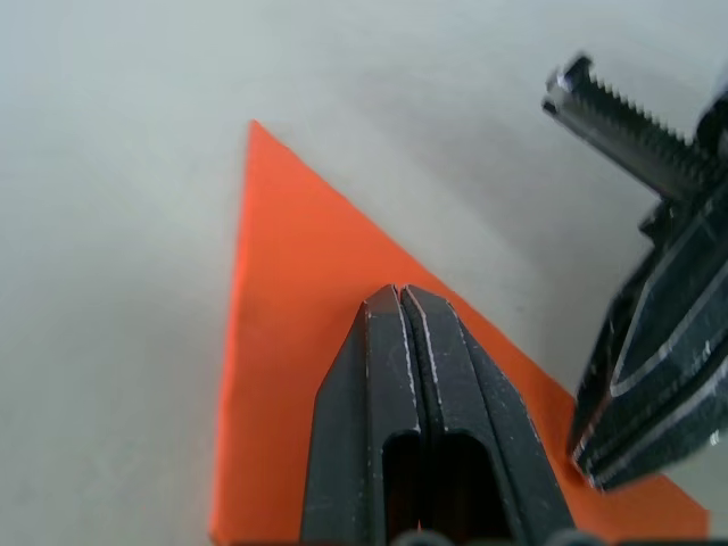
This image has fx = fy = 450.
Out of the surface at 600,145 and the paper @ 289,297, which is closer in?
the paper @ 289,297
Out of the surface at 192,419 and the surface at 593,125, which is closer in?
the surface at 192,419
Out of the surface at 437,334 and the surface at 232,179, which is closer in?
the surface at 437,334
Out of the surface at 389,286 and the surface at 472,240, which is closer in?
the surface at 389,286
